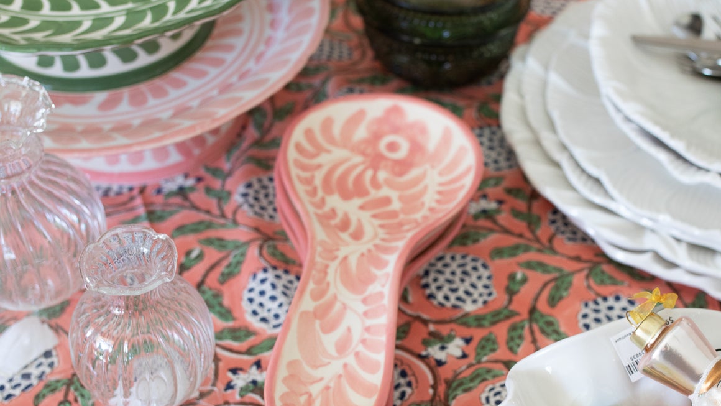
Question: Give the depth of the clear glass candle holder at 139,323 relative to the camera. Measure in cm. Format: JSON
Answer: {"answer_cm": 66.1}

